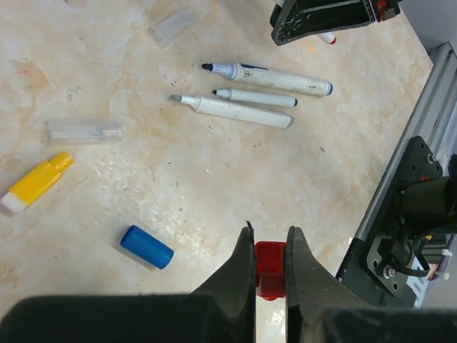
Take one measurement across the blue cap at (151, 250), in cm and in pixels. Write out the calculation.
Actual size ≈ 3.2 cm
Endpoints: (125, 234), (169, 261)
Size in the image = sqrt((169 - 125)^2 + (261 - 234)^2) = 52 px
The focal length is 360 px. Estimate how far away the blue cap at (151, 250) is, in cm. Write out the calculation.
Distance from the camera = focal length * actual size / size in the image = 360 * 3.2 / 52 = 22.2 cm
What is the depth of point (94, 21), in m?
0.232
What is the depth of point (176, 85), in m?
0.263
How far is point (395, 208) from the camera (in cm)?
39.2
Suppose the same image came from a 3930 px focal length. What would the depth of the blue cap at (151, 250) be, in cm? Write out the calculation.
Distance from the camera = focal length * actual size / size in the image = 3930 * 3.2 / 52 = 241.8 cm
